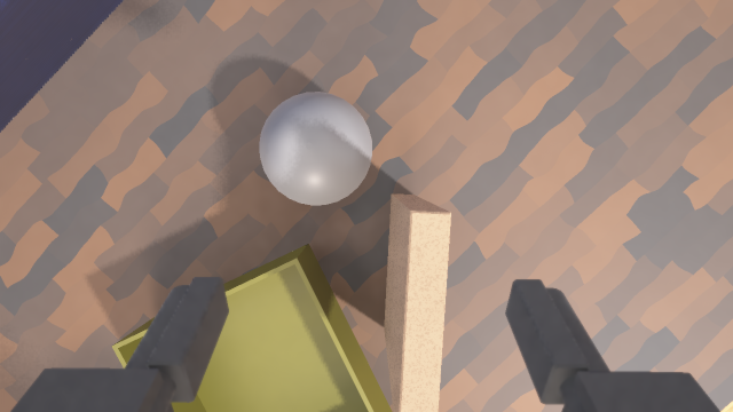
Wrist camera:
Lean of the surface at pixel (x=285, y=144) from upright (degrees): 67 deg
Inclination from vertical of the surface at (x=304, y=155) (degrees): 81 deg
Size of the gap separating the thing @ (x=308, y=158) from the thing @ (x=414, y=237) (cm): 2.2 cm
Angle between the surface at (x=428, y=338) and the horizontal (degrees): 0 deg
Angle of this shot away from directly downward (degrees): 5 deg
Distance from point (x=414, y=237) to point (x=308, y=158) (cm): 8.8 cm
